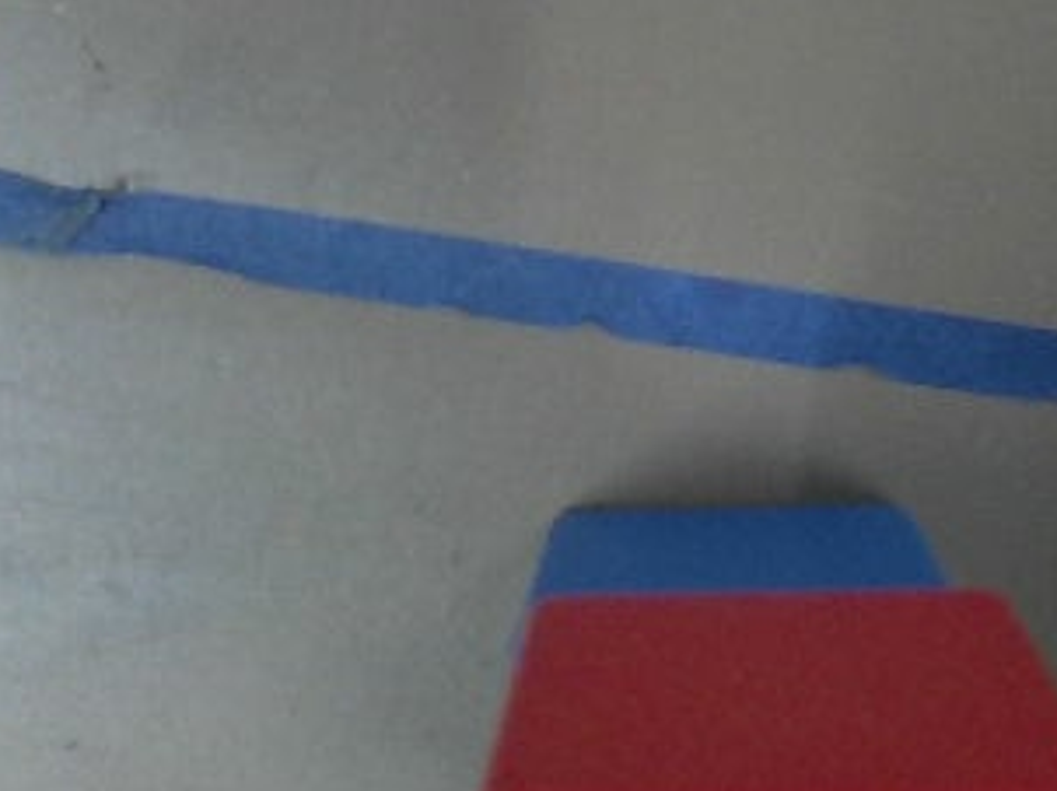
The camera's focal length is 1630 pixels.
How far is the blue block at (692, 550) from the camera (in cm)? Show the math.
Actual span ≈ 4.7 cm
Endpoints: (542, 555), (924, 543)
Span in pixels = sqrt((924 - 542)^2 + (555 - 543)^2) = 382 px
Distance = focal length * actual span / span in pixels = 1630 * 4.7 / 382 = 20.1 cm
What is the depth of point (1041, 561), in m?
0.219
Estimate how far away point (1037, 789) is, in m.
0.125
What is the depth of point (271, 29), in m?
0.203
